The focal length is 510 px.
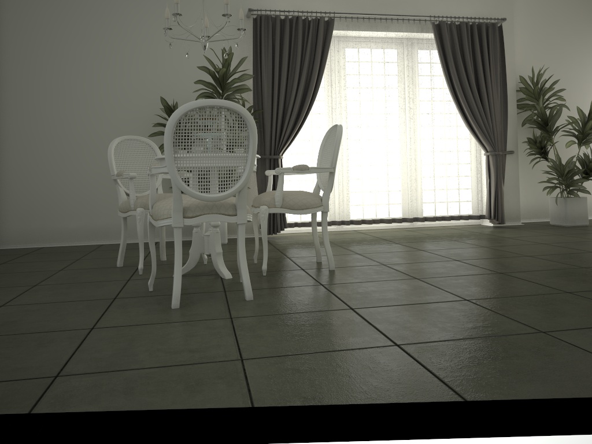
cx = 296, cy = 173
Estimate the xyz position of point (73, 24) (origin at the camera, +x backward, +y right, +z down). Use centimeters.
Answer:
(-574, -251, -168)

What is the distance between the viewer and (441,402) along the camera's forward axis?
1647 mm

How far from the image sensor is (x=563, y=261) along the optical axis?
371cm

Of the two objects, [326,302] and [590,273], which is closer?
[326,302]

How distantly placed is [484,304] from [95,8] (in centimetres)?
523

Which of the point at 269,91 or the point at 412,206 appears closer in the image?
the point at 269,91

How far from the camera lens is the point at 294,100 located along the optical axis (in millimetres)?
6020

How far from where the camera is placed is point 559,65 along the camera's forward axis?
723cm

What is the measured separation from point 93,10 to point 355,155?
11.4 feet

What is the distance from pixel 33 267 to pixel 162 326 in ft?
7.90

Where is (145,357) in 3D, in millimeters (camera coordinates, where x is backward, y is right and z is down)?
(-1863, -548, 671)

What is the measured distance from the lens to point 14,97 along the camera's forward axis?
5.61m

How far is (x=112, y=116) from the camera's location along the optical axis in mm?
5797

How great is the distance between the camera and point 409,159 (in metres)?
6.36

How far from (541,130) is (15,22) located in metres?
6.64

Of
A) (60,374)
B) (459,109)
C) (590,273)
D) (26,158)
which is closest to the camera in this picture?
(60,374)

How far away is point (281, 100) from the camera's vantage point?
5882 millimetres

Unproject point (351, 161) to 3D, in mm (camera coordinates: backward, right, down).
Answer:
(-6297, 681, -150)

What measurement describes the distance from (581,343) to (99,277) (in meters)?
2.96

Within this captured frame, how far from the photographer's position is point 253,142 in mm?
2715

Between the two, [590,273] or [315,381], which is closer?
[315,381]

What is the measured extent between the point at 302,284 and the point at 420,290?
0.70 meters

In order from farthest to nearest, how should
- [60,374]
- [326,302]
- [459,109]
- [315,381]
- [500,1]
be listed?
1. [500,1]
2. [459,109]
3. [326,302]
4. [60,374]
5. [315,381]
